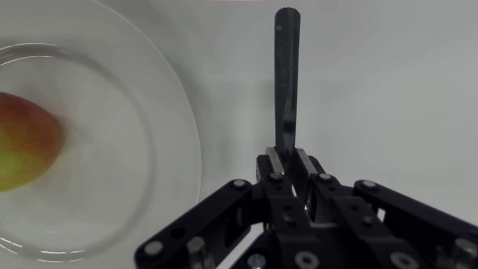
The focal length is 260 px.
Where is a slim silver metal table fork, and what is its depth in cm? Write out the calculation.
Location: (287, 67)
Endpoints: (274, 81), (297, 82)
Apparent size = sqrt((297 - 274)**2 + (82 - 81)**2) = 23 px
True size ~ 1.4 cm
Depth = focal length * true size / apparent size = 260 * 1.4 / 23 = 15.8 cm
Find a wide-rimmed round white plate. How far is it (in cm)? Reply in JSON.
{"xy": [173, 123], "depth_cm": 19.5}
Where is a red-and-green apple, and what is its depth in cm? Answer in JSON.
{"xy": [26, 142], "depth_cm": 16.3}
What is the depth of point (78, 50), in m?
0.195
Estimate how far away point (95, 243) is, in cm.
21.9
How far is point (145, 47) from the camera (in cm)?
18.6
